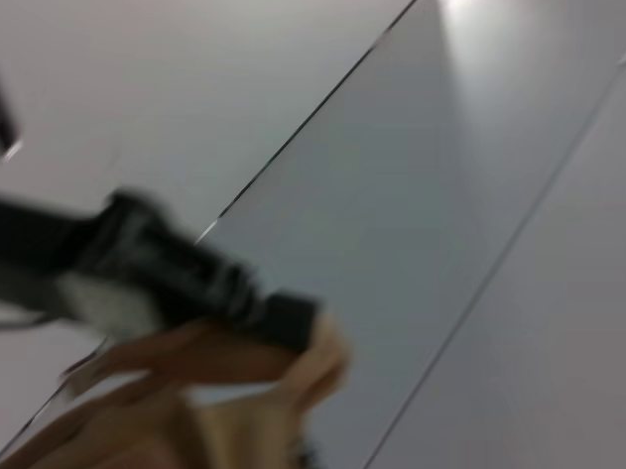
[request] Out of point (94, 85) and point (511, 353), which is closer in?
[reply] Of point (94, 85) and point (511, 353), the lower depth value goes to point (511, 353).
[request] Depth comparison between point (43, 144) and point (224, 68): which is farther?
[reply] Of point (43, 144) and point (224, 68), the more distant from the viewpoint is point (224, 68).
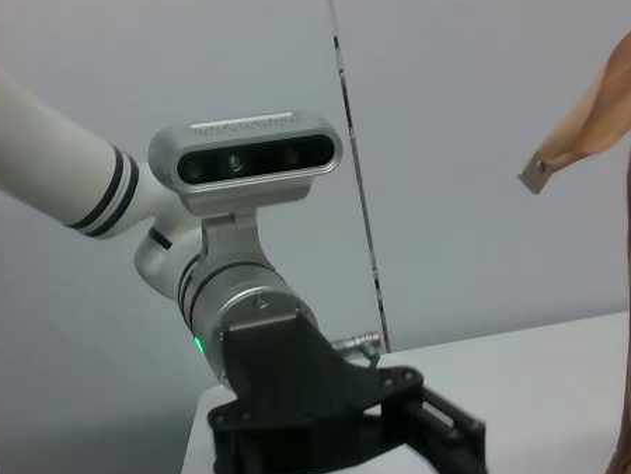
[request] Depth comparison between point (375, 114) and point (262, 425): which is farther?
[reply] Of point (375, 114) and point (262, 425), the more distant from the viewpoint is point (375, 114).
